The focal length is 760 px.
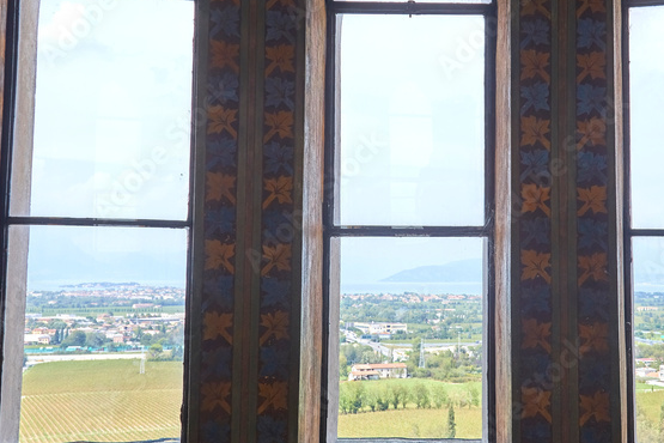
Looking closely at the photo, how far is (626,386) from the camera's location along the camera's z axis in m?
3.00

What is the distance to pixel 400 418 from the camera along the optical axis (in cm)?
328

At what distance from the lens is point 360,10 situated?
335cm

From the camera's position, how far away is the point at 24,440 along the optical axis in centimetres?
330

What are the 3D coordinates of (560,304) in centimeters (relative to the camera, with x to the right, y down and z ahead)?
(87, 32, 279)

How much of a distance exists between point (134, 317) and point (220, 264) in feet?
1.90

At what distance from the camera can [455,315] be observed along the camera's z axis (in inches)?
127

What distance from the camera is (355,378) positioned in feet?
10.8

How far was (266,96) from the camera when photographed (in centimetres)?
297

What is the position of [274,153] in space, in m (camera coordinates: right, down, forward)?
(-0.21, -0.26, 2.96)

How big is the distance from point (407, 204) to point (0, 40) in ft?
5.91

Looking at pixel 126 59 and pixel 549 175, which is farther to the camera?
pixel 126 59

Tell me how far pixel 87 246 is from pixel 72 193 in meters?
0.23

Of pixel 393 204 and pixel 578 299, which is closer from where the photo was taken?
pixel 578 299

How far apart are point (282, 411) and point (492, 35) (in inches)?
70.8

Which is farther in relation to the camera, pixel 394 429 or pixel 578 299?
pixel 394 429

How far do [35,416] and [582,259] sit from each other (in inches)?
90.7

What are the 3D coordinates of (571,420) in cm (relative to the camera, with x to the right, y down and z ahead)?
(89, 75, 276)

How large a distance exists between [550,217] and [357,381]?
112 cm

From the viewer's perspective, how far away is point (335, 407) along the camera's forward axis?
3296 millimetres

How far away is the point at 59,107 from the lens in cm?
333
